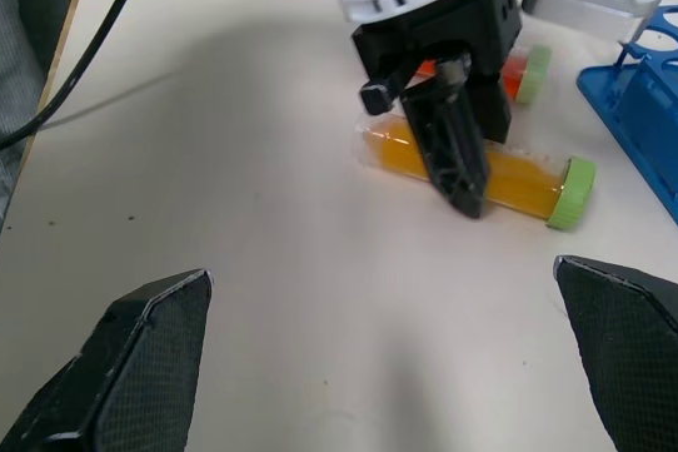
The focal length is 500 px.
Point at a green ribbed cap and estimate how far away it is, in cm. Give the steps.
Position in the image: (581, 177)
Edge pixels: (561, 229), (586, 160)
Apparent size = sqrt((586 - 561)^2 + (229 - 160)^2) = 73 px
Physical size ≈ 3.4 cm
Depth = focal length * physical size / apparent size = 500 * 3.4 / 73 = 23.3 cm
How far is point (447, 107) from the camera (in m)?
0.196
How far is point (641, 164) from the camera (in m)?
0.262
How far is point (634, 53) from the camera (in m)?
0.262
